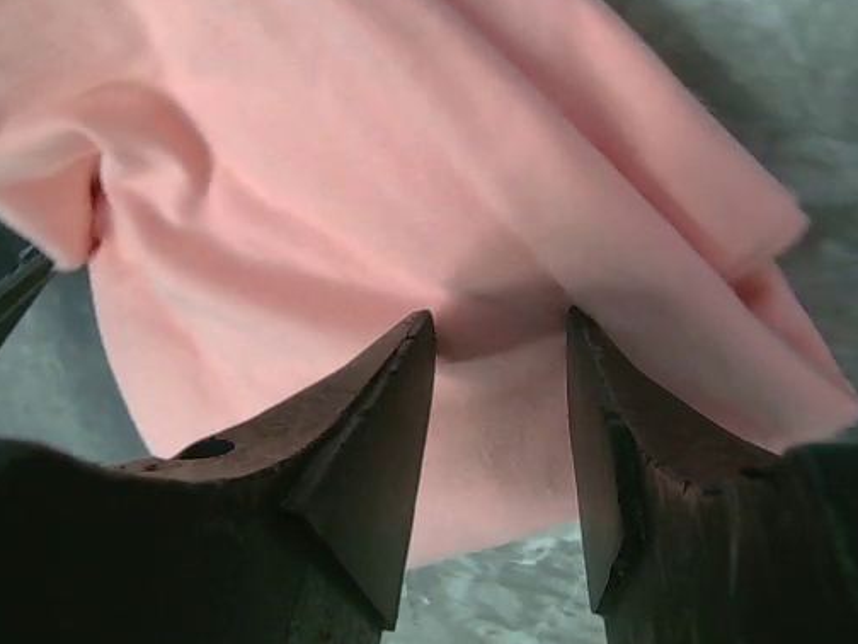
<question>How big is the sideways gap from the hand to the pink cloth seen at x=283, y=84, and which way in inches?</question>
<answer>Left by 2 in.</answer>
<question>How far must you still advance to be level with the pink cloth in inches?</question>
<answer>2 in.</answer>
